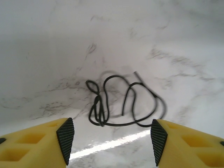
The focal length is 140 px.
Can you tell how far the point at x=149, y=12 is from the camera? Roughly is fine.

0.19 m

Along the viewing direction, how far away is the point at x=91, y=114? Roughly is fine.

0.16 m

What depth would a depth sensor at the camera report for the point at x=161, y=108? Roughly is fine.

0.19 m

What's the camera's distance to the point at x=144, y=142? Roughly is fine.

0.18 m

